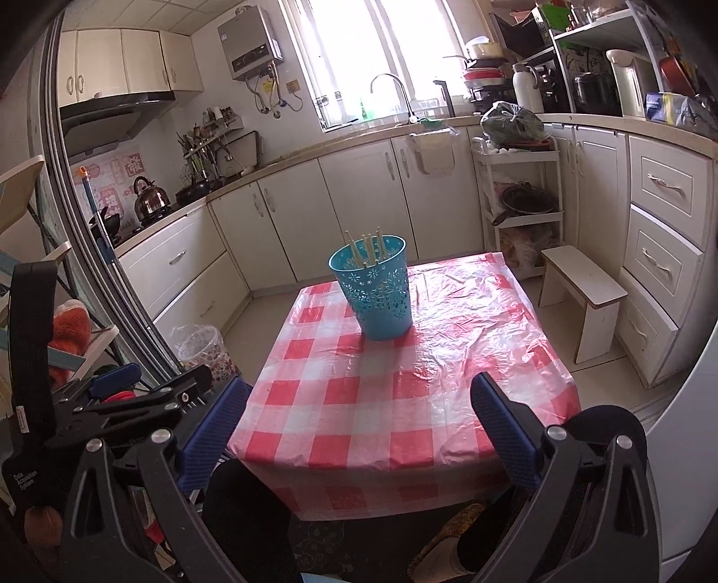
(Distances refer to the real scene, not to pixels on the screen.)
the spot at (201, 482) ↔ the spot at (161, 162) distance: 2.32 m
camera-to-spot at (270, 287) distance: 1.72 m
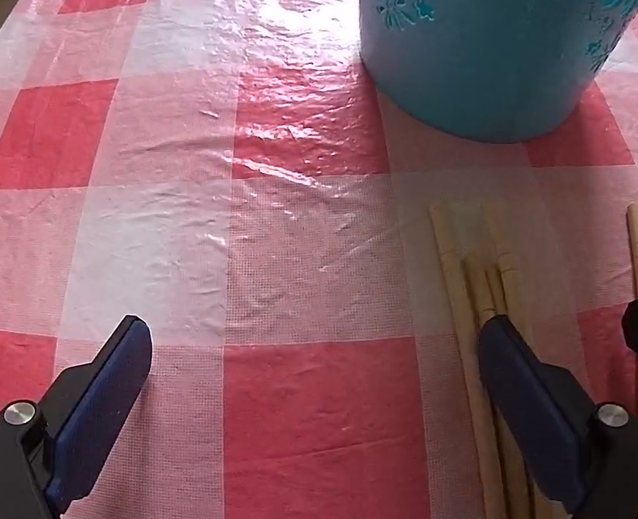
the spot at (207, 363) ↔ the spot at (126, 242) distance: 0.05 m
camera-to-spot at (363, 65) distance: 0.17 m
